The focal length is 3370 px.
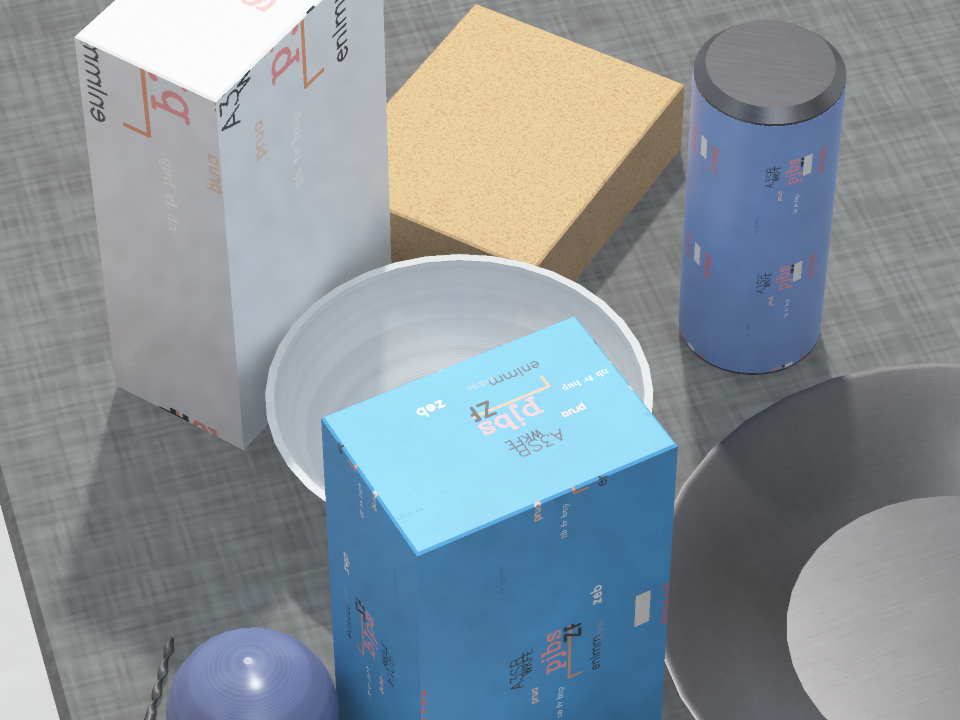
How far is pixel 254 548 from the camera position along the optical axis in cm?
118.9

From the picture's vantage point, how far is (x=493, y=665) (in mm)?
1040

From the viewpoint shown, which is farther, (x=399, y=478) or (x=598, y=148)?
(x=598, y=148)

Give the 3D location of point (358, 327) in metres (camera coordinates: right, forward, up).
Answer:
(-0.044, 1.228, 0.012)

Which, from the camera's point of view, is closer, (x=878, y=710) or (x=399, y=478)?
(x=399, y=478)

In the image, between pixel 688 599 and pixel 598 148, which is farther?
pixel 598 148

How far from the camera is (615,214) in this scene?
1289mm

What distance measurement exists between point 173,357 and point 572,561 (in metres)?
0.238

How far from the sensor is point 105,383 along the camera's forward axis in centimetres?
124.3

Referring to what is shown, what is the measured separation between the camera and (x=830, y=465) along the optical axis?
1.199m

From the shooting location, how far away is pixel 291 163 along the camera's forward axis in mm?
1159

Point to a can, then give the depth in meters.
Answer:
[759,195], 1.173 meters

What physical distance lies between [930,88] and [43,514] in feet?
1.325

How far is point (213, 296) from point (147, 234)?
0.031 meters

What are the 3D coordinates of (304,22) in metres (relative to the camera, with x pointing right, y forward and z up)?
(-0.059, 1.125, 0.113)

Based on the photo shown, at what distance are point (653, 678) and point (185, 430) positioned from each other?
0.227 metres

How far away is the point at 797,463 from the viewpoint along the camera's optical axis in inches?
47.09

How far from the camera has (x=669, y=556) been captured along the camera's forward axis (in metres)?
1.048
